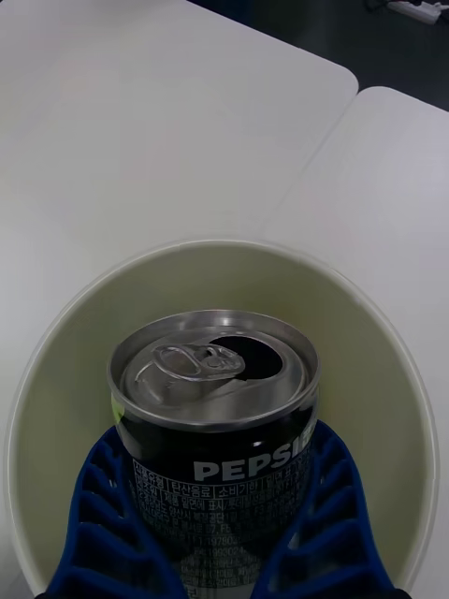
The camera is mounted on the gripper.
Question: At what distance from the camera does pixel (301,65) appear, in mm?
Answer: 540 millimetres

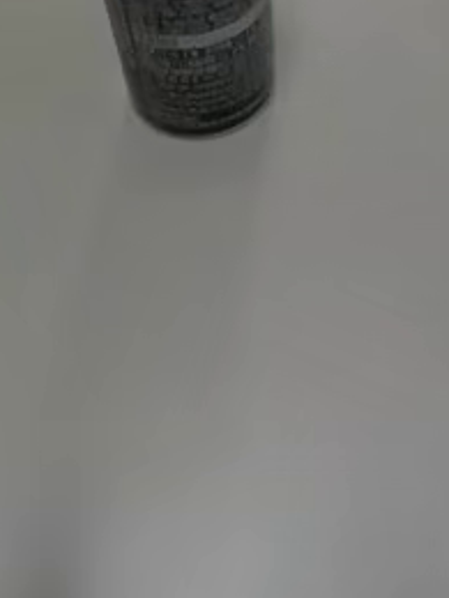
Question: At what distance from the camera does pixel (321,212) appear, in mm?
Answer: 289 millimetres

